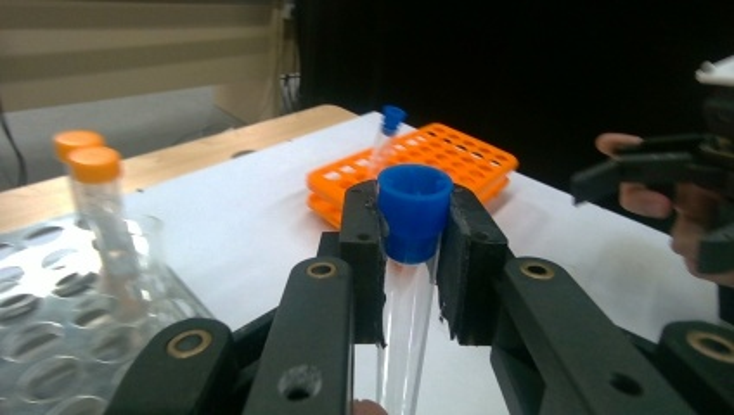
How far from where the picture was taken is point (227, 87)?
6.684 feet

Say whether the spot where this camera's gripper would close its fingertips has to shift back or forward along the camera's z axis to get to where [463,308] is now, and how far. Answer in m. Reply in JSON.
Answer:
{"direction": "back", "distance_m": 0.027}

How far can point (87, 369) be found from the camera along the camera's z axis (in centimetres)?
15.2

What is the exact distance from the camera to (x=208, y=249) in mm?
320

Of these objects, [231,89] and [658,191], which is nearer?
[658,191]

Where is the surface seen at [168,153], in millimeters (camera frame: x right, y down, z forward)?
(-253, -70, 479)

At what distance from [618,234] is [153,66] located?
61.81 inches

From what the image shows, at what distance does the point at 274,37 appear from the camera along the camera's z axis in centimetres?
171.4

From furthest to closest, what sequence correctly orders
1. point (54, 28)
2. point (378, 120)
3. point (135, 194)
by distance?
1. point (54, 28)
2. point (378, 120)
3. point (135, 194)

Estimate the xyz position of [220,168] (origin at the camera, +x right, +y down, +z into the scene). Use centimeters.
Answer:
(-16.7, -4.5, 42.9)

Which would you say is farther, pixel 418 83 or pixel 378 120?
pixel 418 83

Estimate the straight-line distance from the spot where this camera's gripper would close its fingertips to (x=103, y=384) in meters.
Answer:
0.138

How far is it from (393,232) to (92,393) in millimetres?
140

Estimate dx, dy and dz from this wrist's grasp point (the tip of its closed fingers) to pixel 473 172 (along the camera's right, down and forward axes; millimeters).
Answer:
(107, -41, 299)

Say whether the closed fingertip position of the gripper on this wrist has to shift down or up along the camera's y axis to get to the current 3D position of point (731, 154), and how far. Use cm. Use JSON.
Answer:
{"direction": "up", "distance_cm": 3.6}

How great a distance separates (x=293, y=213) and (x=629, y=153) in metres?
0.299

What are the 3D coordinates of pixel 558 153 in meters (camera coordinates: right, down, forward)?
(0.526, -0.150, 1.027)

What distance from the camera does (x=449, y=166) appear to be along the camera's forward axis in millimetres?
409

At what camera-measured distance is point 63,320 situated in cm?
16.8

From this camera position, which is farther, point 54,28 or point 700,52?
point 54,28

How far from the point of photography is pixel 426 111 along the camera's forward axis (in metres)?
1.292

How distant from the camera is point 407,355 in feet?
0.358

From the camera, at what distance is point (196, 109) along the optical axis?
2.149 m

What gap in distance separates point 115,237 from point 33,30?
1.348 metres

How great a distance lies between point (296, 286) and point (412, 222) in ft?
0.121

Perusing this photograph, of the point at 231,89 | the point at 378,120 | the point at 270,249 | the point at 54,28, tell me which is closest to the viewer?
the point at 270,249

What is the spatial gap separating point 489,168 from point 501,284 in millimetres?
365
